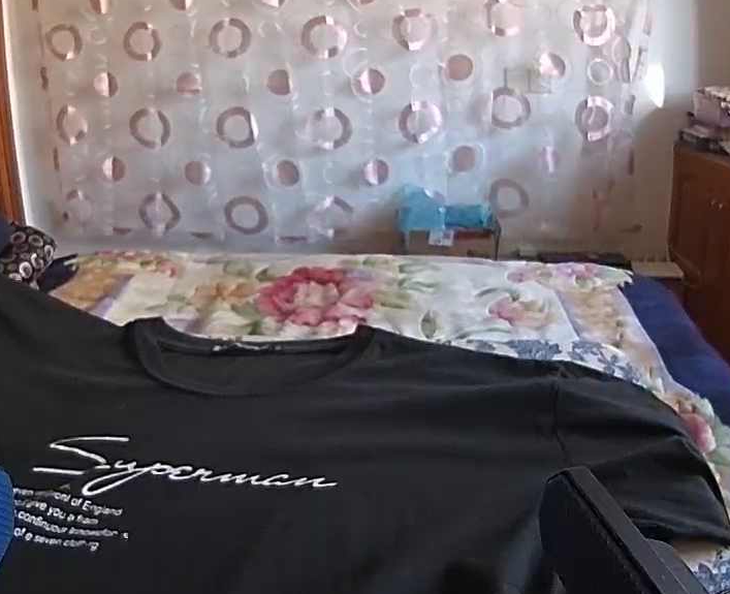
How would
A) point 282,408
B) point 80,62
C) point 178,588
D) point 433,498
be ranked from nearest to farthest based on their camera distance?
1. point 178,588
2. point 433,498
3. point 282,408
4. point 80,62

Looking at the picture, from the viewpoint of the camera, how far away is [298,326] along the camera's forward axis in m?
1.247

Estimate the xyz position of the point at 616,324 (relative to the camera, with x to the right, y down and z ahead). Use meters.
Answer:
(0.524, 0.058, 1.246)

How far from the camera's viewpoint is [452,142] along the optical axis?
2.183 meters

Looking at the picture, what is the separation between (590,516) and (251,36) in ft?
7.252

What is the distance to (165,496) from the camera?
0.357 meters

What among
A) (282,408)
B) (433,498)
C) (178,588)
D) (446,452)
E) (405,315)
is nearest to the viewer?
(178,588)

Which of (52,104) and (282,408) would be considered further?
(52,104)

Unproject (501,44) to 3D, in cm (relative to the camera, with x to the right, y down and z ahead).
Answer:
(48.7, -85.5, 203.7)

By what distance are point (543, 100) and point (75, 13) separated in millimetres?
1724

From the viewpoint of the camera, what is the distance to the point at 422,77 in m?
2.103

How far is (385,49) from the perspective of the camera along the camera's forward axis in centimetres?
206.6

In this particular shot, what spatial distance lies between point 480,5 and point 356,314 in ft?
4.298

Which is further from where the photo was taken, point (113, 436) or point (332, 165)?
point (332, 165)

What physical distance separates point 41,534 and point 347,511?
17.6 cm

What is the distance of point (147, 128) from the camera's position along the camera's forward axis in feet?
7.136

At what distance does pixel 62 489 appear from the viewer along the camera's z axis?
1.143 ft

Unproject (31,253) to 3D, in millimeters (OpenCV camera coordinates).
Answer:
(-318, -41, 550)

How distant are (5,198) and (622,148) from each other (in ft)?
6.518

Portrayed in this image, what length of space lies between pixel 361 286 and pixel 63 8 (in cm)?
162.0

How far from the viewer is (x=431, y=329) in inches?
48.97

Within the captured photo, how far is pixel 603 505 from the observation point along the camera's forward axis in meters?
0.096

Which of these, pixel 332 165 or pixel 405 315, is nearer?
pixel 405 315
